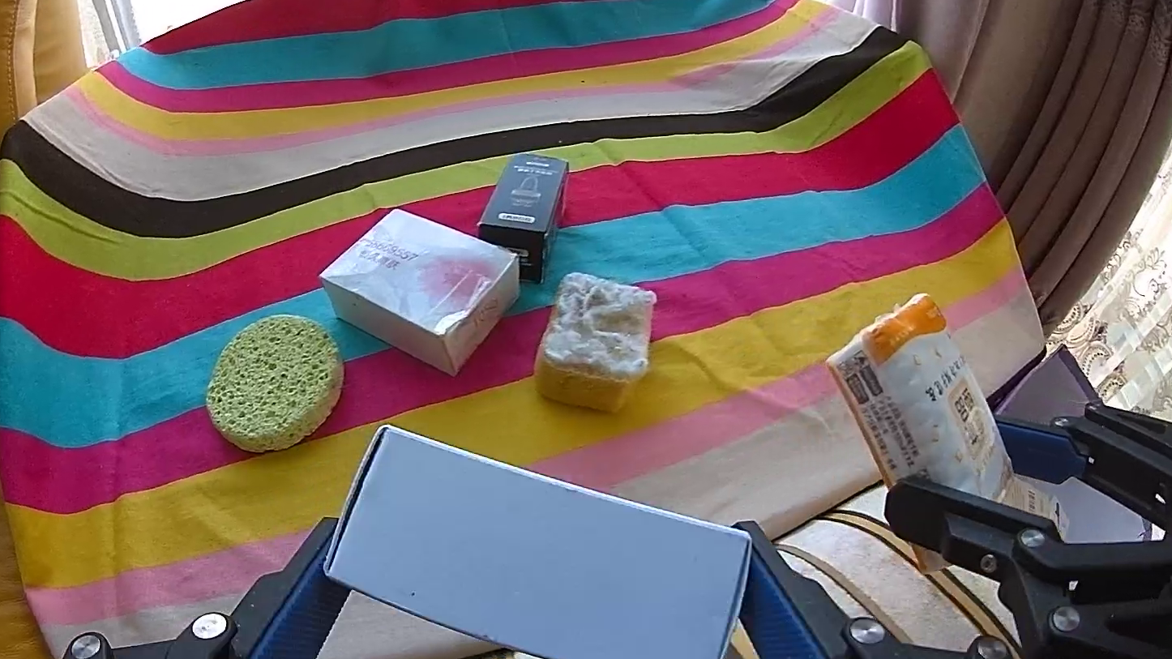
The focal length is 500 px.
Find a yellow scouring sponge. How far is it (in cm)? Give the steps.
Location: (596, 353)
Edges: (545, 329), (649, 359)
Size in pixels = √((649 − 545)² + (359 − 329)²) = 108 px
Physical size ≈ 5.1 cm
Distance from the camera = focal length × physical size ÷ size in pixels = 500 × 5.1 ÷ 108 = 23.6 cm
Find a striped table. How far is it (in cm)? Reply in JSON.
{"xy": [828, 205], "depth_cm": 36.2}
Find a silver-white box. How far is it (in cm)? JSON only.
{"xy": [422, 287], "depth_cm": 23.8}
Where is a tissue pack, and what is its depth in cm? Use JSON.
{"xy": [922, 400], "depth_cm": 10.0}
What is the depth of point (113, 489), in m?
0.20
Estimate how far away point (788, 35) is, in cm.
44.7
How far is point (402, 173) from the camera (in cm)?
36.1
